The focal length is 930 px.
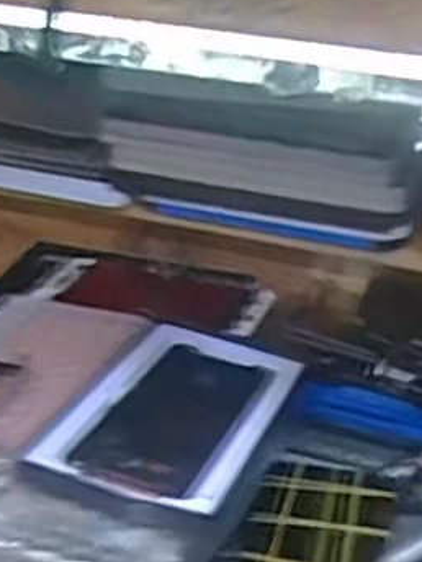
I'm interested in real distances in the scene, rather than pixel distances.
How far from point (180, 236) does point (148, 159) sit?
0.092 metres

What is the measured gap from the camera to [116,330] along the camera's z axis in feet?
1.842

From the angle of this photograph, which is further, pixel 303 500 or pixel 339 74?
pixel 303 500

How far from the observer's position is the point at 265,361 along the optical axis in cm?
55.4

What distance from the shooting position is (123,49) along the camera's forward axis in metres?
0.324

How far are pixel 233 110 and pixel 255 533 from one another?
23.5cm

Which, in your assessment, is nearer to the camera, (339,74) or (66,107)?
(339,74)

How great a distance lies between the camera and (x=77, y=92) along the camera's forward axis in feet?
1.731

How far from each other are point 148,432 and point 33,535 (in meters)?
0.080

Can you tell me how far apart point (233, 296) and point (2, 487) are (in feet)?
0.735

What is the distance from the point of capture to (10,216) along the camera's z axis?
0.659 metres

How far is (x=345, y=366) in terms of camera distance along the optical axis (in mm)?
573

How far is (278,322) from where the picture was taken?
23.59 inches

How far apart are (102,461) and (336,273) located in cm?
26.9

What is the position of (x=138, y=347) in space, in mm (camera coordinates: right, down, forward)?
(-42, 38, 545)

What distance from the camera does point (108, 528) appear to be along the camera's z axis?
0.417m

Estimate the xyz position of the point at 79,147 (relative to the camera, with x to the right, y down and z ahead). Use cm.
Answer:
(-7.9, -8.0, 57.7)

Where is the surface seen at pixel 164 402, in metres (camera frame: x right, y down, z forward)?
(-0.025, 0.066, 0.504)

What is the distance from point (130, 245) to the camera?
664 mm
